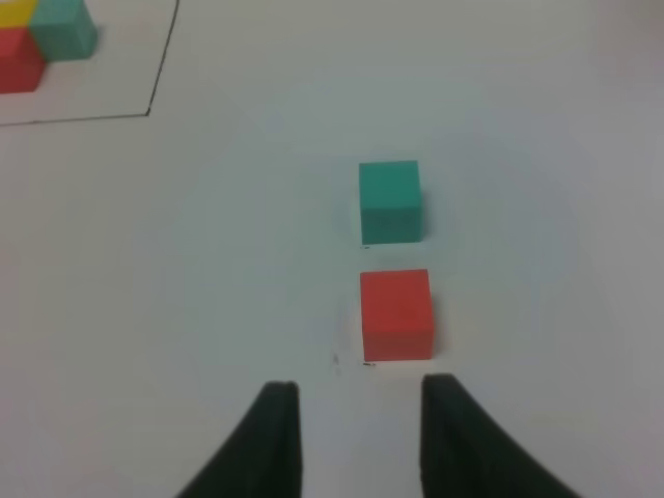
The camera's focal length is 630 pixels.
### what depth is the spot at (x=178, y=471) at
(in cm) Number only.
34.5

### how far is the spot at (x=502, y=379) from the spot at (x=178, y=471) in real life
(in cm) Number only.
18.8

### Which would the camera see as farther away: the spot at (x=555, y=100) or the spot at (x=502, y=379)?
spot at (x=555, y=100)

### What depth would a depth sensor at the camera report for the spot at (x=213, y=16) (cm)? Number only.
59.5

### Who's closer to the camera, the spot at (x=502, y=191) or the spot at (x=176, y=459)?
spot at (x=176, y=459)

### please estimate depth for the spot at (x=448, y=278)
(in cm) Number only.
40.9

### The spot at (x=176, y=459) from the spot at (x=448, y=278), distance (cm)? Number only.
19.6

